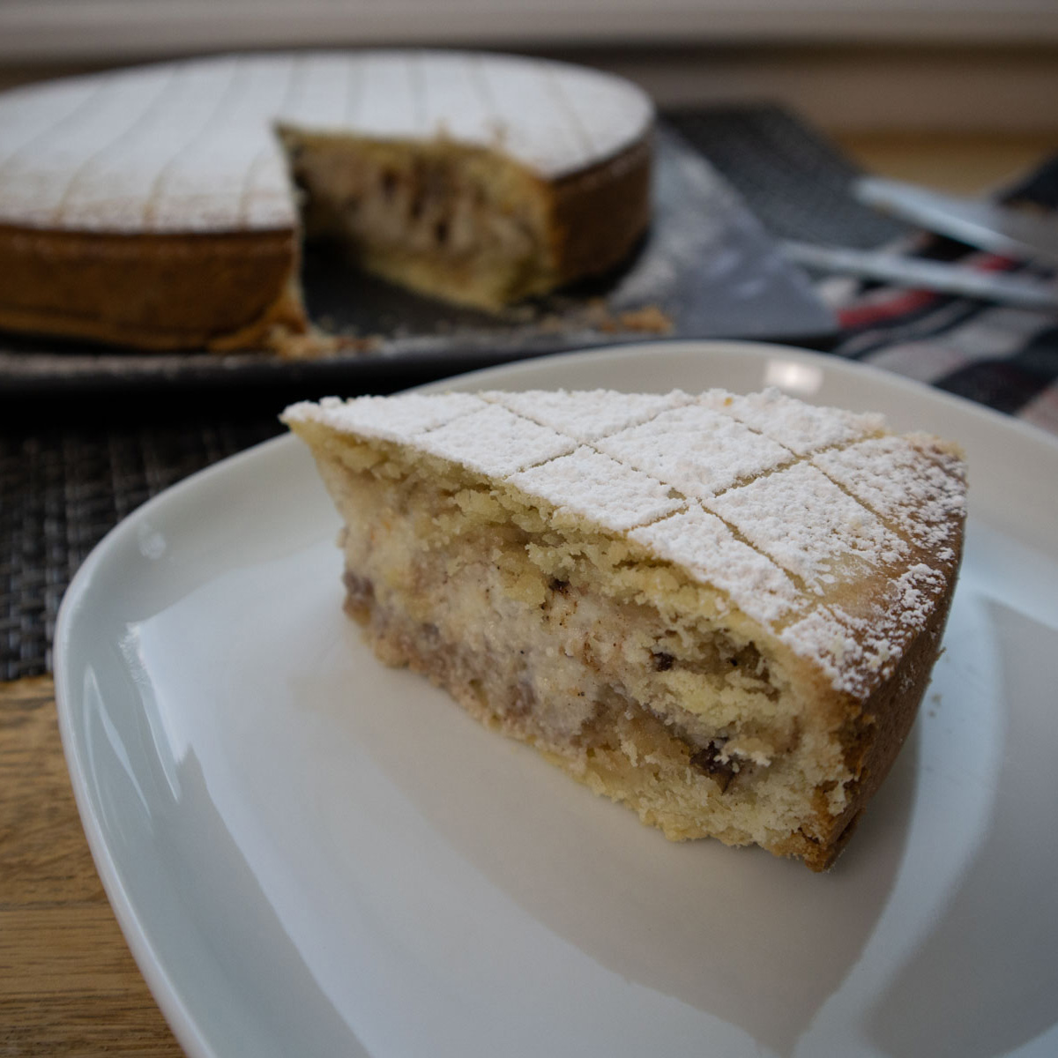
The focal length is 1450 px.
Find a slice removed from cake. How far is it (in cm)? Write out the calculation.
Pixel: (659, 586)
Endpoints: (284, 417), (929, 671)
Size in the image = √((929 - 284)² + (671 - 417)²) = 693 px
Real size ≈ 11.0 cm
Distance from the camera = focal length × real size / size in the image = 1450 × 11.0 / 693 = 23.0 cm
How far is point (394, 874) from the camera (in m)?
0.219
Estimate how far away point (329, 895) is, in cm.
21.5
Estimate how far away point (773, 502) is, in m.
0.225
